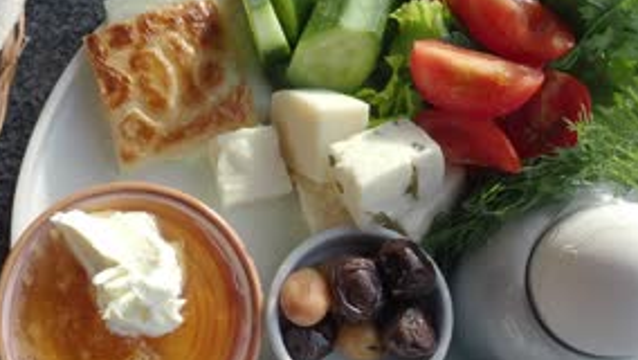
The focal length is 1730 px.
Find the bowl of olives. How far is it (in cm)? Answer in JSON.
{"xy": [360, 318], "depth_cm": 63.2}
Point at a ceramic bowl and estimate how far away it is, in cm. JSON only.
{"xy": [230, 334], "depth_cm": 64.4}
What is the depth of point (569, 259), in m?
0.596
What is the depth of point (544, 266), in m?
0.607
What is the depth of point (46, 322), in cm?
64.4
